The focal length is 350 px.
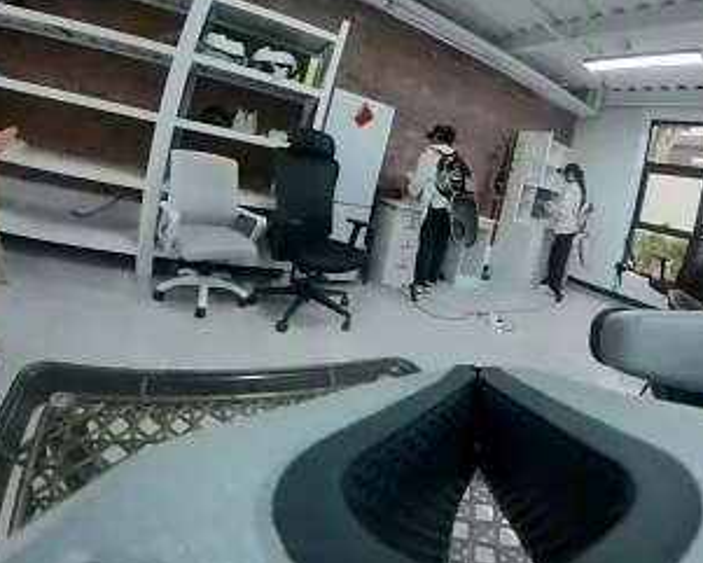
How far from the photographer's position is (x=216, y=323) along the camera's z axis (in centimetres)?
211.1

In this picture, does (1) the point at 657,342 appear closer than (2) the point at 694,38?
Yes

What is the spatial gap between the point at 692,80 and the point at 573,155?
81.14 inches

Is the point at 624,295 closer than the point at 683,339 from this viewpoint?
No

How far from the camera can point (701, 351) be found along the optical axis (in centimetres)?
8.5

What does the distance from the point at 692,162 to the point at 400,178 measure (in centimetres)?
392.7

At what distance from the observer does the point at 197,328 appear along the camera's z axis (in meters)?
2.018

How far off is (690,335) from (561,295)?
4.293m

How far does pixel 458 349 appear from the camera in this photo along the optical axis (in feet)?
7.468

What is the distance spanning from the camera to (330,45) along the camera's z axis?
2.373 metres

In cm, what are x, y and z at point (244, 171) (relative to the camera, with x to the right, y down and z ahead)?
(-93.3, -88.0, 298.2)

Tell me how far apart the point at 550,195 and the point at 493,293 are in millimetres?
2051

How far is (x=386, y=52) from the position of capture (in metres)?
3.031

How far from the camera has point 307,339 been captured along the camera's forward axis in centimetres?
212.8

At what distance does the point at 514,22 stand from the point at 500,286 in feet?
9.984

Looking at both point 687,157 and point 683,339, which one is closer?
point 683,339

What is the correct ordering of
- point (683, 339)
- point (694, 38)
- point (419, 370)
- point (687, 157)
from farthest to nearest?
point (687, 157)
point (694, 38)
point (419, 370)
point (683, 339)

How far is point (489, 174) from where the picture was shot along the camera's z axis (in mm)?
4004

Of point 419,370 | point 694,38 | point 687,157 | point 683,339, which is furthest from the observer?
point 687,157

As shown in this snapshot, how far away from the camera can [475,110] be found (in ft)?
11.836

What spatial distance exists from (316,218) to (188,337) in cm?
107.2

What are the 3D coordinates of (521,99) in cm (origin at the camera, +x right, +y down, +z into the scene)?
(213.2, -236.8, 379.9)

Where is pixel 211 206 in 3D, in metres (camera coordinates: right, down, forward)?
(-0.931, -0.453, 2.359)
